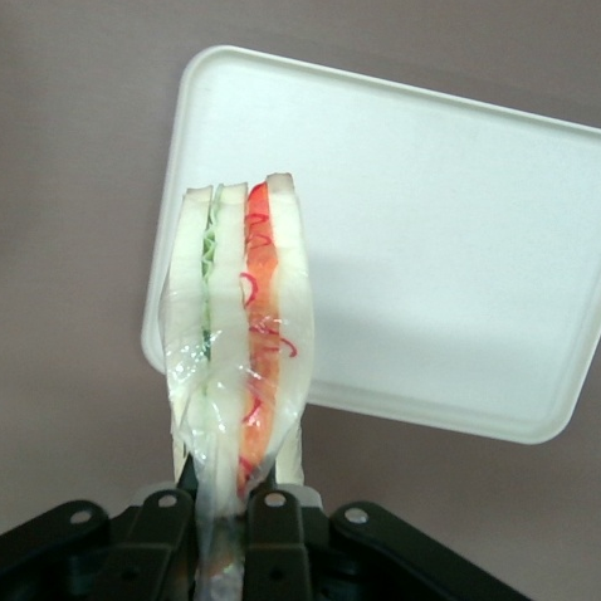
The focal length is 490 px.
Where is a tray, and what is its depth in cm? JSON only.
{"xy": [458, 248], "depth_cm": 40.1}
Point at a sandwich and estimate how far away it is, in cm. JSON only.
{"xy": [238, 361], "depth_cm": 14.8}
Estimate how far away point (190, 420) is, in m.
0.142
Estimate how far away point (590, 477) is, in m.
0.447
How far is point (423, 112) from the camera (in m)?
0.378
